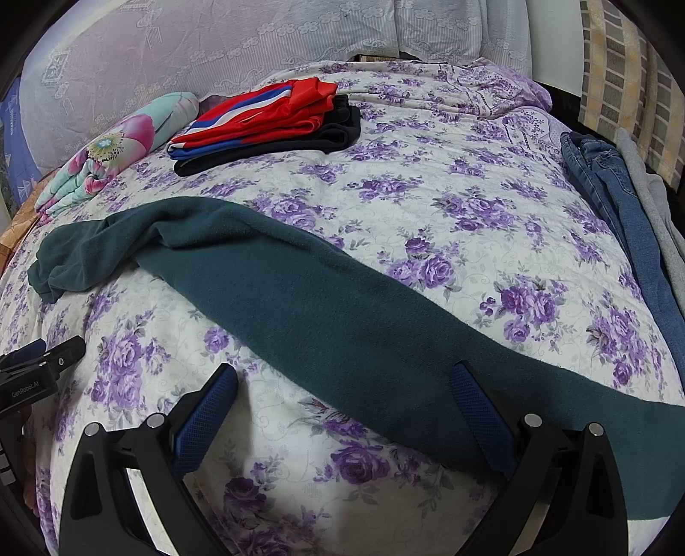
(1) At which pixel can you see any pants, and how far away, in inches? Don't guess: give "N/A" if it isn't shown.
Solution: (x=342, y=316), 4.5 inches
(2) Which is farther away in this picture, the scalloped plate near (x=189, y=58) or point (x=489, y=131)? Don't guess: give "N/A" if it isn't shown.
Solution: N/A
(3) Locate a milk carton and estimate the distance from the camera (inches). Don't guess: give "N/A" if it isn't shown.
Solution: N/A
